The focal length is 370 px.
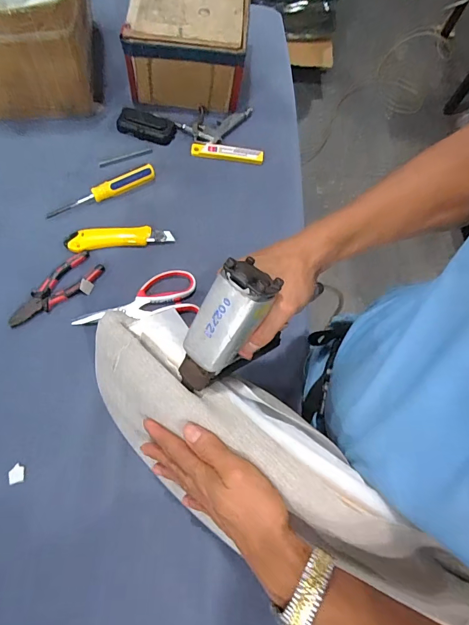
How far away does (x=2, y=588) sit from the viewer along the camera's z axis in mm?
433

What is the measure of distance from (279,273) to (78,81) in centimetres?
57.0

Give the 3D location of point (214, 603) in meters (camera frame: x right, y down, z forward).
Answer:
(-0.027, 0.347, 0.457)

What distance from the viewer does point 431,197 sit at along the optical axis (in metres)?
0.344

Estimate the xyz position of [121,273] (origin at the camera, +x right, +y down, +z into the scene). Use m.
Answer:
(-0.182, -0.064, 0.575)

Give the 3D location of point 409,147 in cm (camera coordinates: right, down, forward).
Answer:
(84.9, -81.6, 186.2)

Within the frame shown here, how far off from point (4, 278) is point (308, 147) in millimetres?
1538

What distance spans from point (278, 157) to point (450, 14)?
2.074m

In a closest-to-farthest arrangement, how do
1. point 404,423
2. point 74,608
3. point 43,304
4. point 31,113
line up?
point 404,423 < point 74,608 < point 43,304 < point 31,113

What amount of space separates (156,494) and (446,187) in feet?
1.600

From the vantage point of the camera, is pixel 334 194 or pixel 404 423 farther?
pixel 334 194

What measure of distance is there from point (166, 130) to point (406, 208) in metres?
0.500

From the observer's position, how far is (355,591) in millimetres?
272

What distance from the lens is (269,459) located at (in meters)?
0.312

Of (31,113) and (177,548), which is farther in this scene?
(31,113)

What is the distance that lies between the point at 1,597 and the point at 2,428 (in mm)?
190

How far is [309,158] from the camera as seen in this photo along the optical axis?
1.697 m

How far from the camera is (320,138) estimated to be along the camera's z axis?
5.773 ft

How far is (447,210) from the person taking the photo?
0.351 m

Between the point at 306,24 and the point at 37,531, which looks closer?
the point at 37,531

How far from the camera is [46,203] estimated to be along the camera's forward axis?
0.599 metres

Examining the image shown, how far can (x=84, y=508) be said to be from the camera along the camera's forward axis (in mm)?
480

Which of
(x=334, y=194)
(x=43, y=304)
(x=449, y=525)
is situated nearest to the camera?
(x=449, y=525)
